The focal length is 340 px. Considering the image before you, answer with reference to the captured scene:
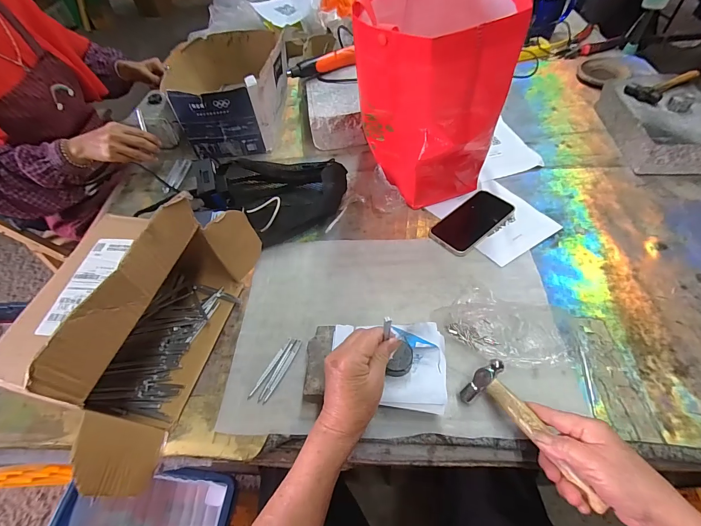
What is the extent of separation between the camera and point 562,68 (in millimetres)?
833

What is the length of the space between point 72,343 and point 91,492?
0.435ft

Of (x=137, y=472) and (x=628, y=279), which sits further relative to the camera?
(x=628, y=279)

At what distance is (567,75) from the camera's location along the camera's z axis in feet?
2.659

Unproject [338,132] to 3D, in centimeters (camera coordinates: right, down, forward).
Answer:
(-2.4, -26.7, 69.0)

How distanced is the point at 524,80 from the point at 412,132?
49.4cm

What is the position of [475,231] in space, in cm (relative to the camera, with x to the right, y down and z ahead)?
(20.6, -5.2, 55.7)

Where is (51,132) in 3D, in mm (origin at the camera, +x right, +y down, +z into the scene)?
(-664, -289, 749)

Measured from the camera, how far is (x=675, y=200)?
566 mm

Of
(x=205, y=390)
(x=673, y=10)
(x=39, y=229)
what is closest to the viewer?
(x=205, y=390)

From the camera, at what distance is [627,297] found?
470 millimetres

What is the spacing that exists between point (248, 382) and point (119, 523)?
0.402m

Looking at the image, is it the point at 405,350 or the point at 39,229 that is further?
the point at 39,229

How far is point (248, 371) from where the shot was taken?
1.482 ft

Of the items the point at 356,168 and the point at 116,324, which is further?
the point at 356,168

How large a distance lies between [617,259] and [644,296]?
0.209 feet

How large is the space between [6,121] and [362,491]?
1092mm

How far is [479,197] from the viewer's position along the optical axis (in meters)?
0.594

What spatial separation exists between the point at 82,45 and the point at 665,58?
2379 mm

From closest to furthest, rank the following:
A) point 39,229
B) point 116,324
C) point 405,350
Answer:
1. point 116,324
2. point 405,350
3. point 39,229

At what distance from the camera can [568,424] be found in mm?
327

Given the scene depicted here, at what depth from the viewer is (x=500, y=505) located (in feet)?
1.331

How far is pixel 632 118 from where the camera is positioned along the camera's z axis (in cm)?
61.2
